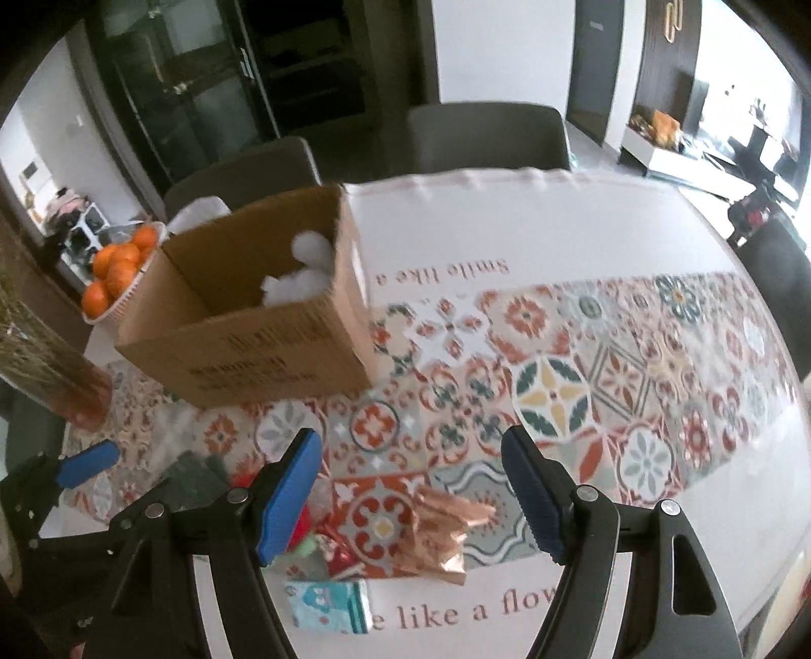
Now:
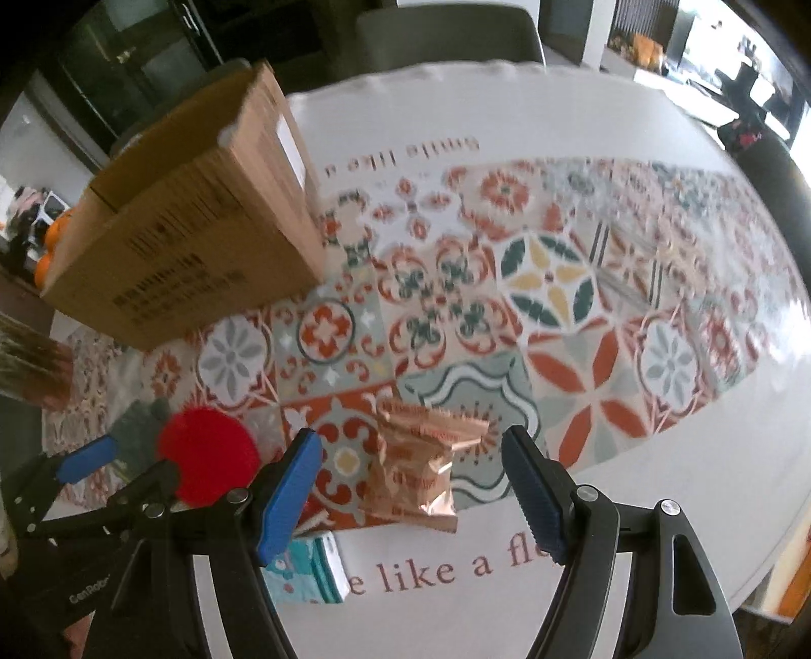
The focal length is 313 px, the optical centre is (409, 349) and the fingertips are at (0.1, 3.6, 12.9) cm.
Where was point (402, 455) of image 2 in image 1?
[430, 527]
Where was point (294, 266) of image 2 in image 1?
[356, 374]
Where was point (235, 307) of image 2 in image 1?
[296, 393]
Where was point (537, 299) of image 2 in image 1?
[542, 414]
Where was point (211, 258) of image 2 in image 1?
[293, 362]
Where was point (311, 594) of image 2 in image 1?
[343, 625]
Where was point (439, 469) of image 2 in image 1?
[456, 538]
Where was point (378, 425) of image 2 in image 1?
[413, 503]
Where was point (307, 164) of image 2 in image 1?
[365, 276]
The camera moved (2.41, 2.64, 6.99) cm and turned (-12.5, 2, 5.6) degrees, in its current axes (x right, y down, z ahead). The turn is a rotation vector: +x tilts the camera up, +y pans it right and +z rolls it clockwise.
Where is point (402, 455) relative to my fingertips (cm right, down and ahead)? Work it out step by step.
In image 1: (430, 527)
Lens distortion: too large to triangulate
Depth by eye ≈ 17.6 cm
Right of the camera ≈ -0.4 cm
Down from the camera ≈ 6.2 cm
Offset = (right, down, depth) - fingertips = (-0.4, 6.2, 17.6) - (0.1, 3.6, 12.9) = (-0.5, 2.6, 4.7) cm
Between the fingers? no
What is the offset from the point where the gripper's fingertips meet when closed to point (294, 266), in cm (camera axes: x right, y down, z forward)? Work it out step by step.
In image 1: (356, 374)
Lens distortion: too large to triangulate
Depth by eye ≈ 20.6 cm
Right of the camera ≈ -8.2 cm
Down from the camera ≈ -5.8 cm
Offset = (right, down, depth) - fingertips = (-8.2, -5.8, 20.6) - (0.1, 3.6, 12.9) = (-8.3, -9.4, 7.7) cm
Between the fingers? no
